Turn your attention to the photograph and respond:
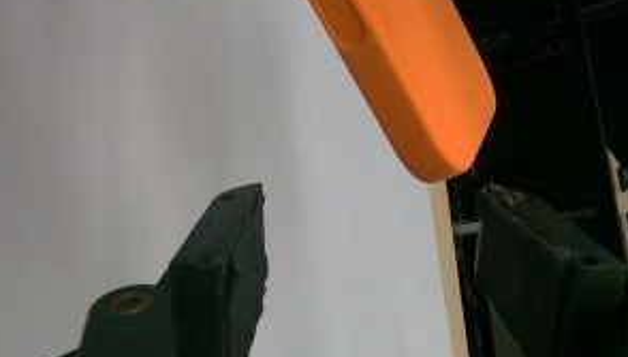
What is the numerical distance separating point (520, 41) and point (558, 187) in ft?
2.023

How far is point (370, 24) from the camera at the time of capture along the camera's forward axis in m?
0.105

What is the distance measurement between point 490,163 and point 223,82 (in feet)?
5.835

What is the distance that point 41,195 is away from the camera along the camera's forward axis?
17.4 cm

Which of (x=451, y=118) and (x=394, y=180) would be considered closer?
(x=451, y=118)

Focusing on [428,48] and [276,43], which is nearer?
[428,48]

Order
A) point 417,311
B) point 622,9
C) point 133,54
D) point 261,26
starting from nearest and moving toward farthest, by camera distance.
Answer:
point 133,54
point 261,26
point 417,311
point 622,9

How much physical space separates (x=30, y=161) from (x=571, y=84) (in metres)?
1.927

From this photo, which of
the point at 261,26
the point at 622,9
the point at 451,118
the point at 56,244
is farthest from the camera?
the point at 622,9

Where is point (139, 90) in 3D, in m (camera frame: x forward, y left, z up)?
(0.216, 0.079, 0.040)

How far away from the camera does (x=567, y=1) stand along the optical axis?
3.404 ft

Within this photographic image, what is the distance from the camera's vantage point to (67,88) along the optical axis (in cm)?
19.0

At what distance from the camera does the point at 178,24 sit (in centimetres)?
24.1

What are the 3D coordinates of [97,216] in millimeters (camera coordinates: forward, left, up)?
(189, 87, -16)

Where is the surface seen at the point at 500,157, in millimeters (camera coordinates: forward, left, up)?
(1835, -753, 85)

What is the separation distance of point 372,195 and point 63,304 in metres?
0.236

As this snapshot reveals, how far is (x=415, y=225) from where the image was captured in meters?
0.407

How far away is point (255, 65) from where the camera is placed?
0.282 m

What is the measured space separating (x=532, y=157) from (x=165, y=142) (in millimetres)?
1781

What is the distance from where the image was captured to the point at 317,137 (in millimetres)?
318

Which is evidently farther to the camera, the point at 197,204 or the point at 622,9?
the point at 622,9

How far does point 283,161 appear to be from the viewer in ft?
0.935

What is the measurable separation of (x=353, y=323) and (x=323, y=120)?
141mm
